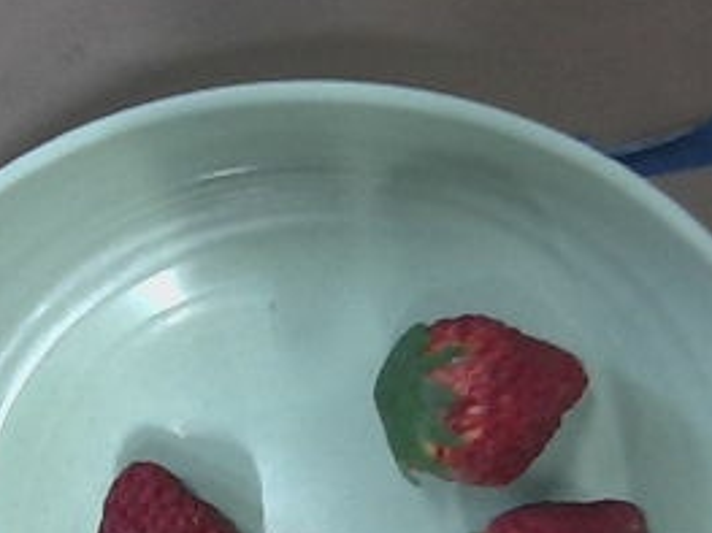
Looking through the camera, the spot at (142, 41) is about 0.224 m away.
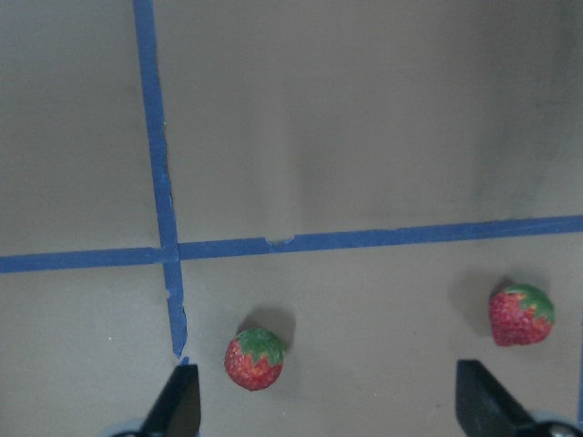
Looking through the camera, the spot at (392, 206) is about 0.235 m away.
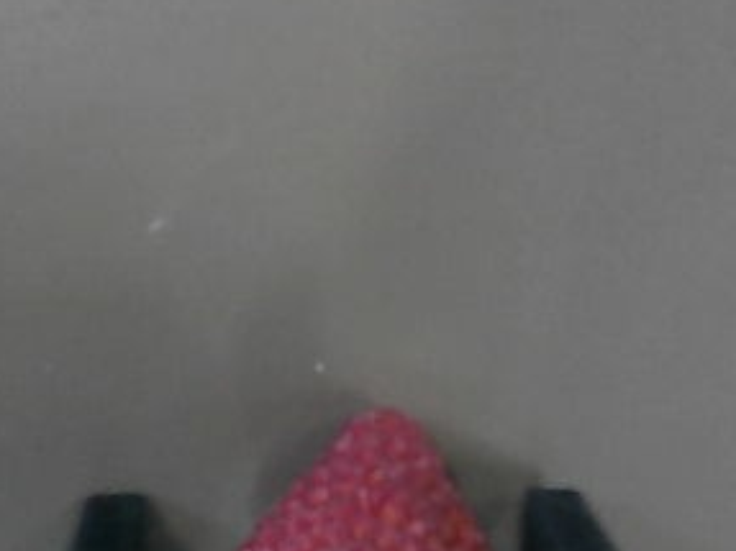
Looking through the camera, the spot at (224, 385) is about 0.140 m away.
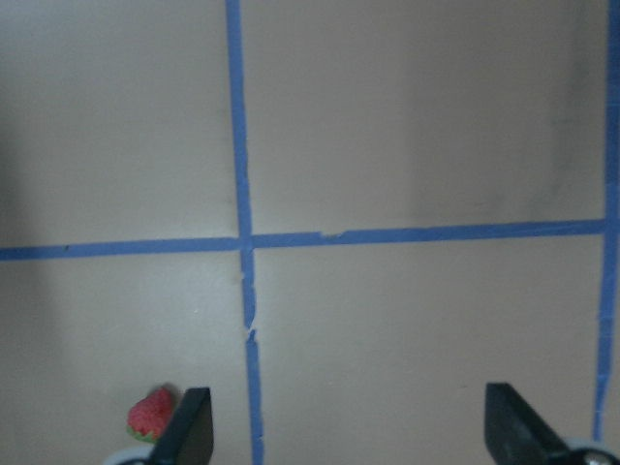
Looking through the camera, the spot at (352, 251) is about 0.311 m away.
